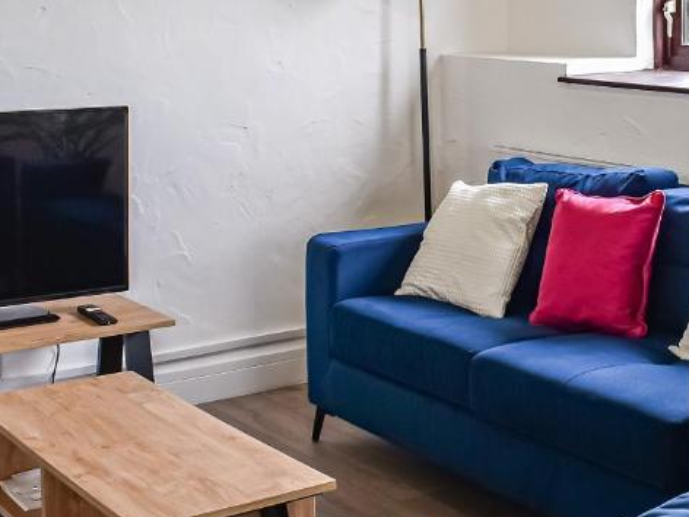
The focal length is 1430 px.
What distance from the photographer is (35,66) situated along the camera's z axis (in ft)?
15.1

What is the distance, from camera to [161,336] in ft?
16.4

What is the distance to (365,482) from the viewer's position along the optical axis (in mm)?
4231

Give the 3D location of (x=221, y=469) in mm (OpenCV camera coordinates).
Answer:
(-263, 454, 3192)

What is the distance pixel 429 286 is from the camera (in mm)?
4436

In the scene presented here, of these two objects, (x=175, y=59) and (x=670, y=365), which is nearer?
(x=670, y=365)

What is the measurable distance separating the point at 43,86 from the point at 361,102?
1190 millimetres

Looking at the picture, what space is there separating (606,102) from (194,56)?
140 cm

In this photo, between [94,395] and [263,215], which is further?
[263,215]

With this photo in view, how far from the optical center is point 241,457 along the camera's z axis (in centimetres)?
326

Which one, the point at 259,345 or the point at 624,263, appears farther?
the point at 259,345

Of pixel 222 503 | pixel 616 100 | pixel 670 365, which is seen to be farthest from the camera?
pixel 616 100

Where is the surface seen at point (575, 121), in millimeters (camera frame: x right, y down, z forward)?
(798, -470, 4888)

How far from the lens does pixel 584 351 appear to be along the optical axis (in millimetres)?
3802

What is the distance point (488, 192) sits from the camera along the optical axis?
453cm

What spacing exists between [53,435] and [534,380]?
1169 millimetres

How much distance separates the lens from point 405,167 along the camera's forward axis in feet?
17.8

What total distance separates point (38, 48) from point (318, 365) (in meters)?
1.34

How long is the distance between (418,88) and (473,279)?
4.21ft

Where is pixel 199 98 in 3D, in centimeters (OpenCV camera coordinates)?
(-49, -55, 492)

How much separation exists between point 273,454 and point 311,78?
7.01 feet

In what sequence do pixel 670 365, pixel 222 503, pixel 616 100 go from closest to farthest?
pixel 222 503 → pixel 670 365 → pixel 616 100

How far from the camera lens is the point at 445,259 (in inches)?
175
